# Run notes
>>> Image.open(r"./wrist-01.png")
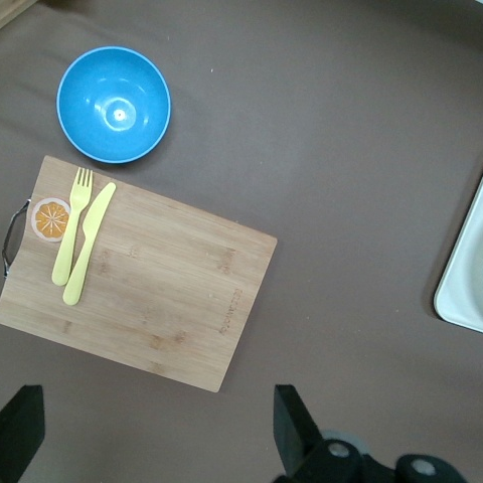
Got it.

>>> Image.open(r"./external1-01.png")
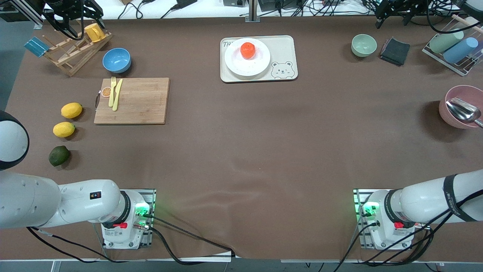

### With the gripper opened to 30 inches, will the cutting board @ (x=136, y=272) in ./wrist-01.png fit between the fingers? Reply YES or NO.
YES

